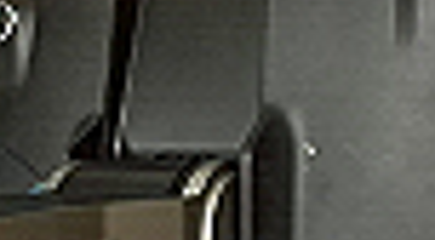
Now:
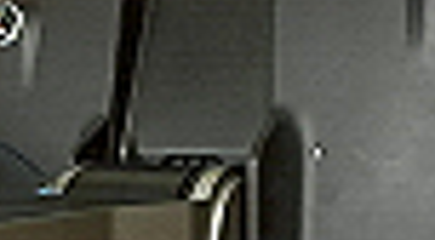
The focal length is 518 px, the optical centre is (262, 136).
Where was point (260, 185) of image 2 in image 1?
[253, 181]
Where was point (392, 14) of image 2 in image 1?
[382, 11]
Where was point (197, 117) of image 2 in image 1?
[191, 114]
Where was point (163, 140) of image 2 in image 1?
[157, 135]
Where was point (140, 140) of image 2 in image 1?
[133, 136]
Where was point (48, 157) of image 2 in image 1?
[42, 153]
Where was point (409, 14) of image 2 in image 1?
[399, 11]
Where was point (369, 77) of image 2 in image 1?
[360, 74]
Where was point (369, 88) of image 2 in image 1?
[360, 85]
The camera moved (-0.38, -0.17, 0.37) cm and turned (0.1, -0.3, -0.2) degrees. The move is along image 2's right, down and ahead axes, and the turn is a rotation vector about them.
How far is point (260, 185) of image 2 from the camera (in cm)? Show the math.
Same point in image 1: (253, 181)
Lens distortion: small
Without the rotation = (253, 181) rotated by (-0.1, 0.3, 0.2) degrees = (256, 182)
Parallax in x = 256 - 260 = -4 px, too small to triangulate
Depth by eye ~ 43.9 cm
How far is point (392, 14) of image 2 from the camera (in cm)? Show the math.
Same point in image 1: (382, 11)
Lens distortion: small
Without the rotation = (382, 11) rotated by (-0.1, 0.3, 0.2) degrees = (385, 12)
Parallax in x = 385 - 392 = -7 px, too small to triangulate
Depth by eye ~ 44.9 cm
